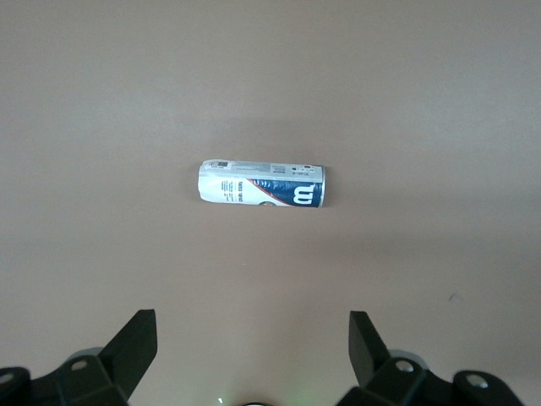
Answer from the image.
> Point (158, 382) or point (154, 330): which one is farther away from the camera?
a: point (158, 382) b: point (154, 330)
a
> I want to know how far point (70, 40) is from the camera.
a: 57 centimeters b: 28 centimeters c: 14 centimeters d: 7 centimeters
a
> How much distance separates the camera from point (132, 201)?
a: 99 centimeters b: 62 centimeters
b
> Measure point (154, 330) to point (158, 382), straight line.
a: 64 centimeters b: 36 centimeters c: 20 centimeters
a
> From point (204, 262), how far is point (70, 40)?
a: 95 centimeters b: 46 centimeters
b
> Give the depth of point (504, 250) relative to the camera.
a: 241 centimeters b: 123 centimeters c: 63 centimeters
c
